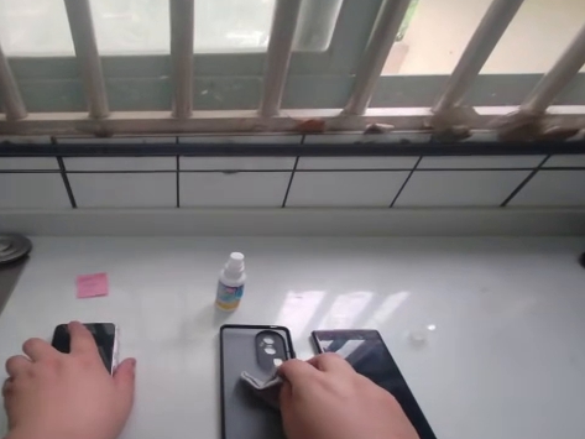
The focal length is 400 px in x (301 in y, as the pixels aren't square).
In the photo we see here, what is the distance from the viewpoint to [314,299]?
512mm

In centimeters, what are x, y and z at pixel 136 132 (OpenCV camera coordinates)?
(-18.6, -14.3, 46.5)

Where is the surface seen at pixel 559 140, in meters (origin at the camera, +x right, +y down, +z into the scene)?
(0.295, -0.118, 0.599)

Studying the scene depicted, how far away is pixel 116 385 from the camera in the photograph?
1.004 ft

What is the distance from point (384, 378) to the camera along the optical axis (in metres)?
0.426

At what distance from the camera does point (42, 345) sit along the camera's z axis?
0.306 metres

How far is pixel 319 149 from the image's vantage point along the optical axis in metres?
0.540

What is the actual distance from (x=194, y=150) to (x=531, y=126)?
0.379 m

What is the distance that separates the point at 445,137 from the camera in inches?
21.93

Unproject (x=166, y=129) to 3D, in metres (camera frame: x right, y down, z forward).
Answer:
(-0.149, -0.145, 0.471)

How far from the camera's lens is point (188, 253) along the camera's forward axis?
55.0cm

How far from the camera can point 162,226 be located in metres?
0.554

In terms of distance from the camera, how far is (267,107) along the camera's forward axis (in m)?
0.492
